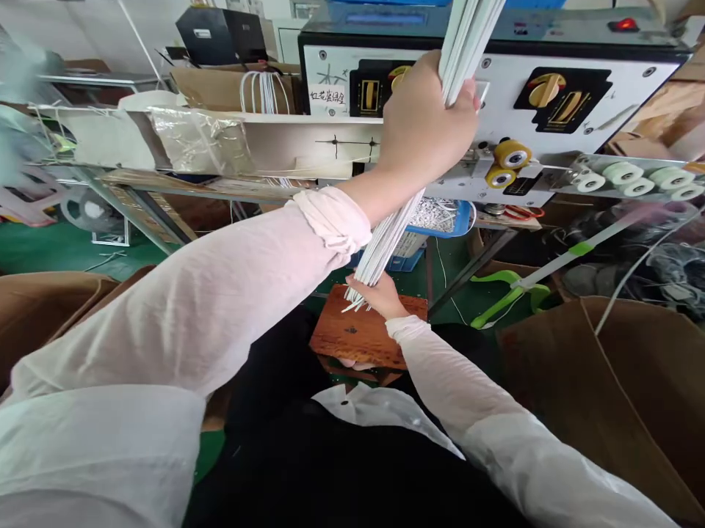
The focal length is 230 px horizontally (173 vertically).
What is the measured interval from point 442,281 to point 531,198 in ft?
3.45

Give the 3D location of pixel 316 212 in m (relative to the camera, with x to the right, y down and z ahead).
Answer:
(-0.022, -0.043, 0.144)

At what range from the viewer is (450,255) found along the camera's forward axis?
1.55m

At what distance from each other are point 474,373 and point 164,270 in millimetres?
375

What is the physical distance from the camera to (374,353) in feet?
1.71

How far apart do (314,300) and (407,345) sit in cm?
30.7

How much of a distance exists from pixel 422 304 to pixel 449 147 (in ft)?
1.77

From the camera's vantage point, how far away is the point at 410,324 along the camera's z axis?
0.37 m

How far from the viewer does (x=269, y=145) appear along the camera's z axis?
1.303 feet

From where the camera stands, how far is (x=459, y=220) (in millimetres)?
460

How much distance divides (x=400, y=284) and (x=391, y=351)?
1066mm

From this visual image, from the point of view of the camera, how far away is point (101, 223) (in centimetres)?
142.1

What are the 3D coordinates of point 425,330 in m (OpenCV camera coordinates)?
(0.118, 0.141, 0.372)

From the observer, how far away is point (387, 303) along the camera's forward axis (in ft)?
1.32

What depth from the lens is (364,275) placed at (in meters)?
0.39

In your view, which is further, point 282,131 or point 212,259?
point 282,131

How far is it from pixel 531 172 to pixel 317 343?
0.56 meters

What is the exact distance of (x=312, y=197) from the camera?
0.474ft

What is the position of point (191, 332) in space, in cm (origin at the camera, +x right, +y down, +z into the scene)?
(-8.7, 4.9, 12.8)

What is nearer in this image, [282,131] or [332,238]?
[332,238]
